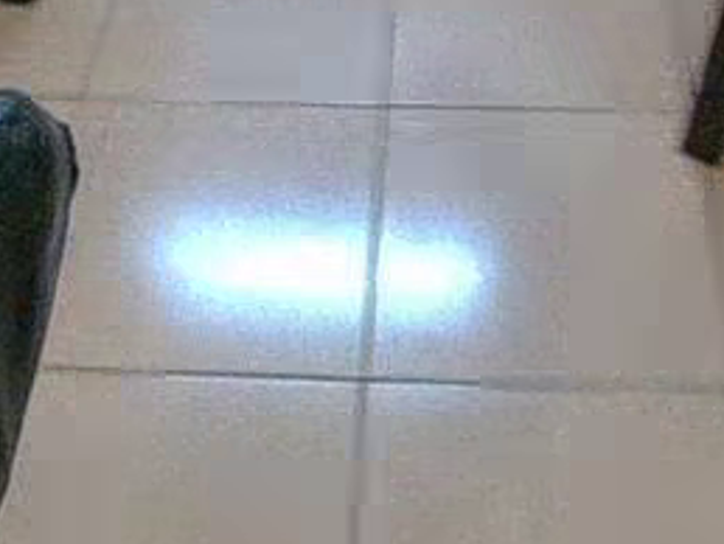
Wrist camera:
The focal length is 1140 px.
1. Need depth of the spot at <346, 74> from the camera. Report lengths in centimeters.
104.9 centimeters
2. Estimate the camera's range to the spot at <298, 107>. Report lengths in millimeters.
1025 millimeters
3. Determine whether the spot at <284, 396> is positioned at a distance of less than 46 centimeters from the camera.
no
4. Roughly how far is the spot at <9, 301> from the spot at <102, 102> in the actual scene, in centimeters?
99.5 centimeters
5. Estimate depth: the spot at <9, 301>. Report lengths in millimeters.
86 millimeters
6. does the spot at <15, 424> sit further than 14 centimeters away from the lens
no
